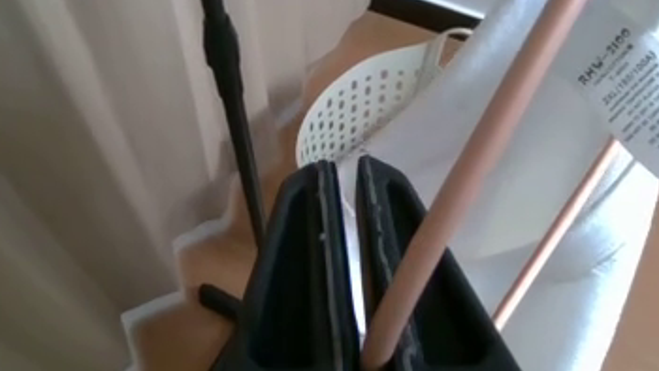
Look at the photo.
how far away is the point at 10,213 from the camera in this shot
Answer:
It's 81.6 centimeters away.
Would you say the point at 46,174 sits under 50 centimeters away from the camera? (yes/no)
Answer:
no
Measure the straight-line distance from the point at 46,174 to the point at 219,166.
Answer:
That's roughly 50.8 centimeters.
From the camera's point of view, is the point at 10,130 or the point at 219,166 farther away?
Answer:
The point at 219,166 is the more distant one.
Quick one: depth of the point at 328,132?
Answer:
The camera is 130.3 centimeters from the point at 328,132.
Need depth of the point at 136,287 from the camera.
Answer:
About 121.0 centimeters from the camera.
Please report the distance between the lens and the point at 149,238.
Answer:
Depth: 117.2 centimeters.
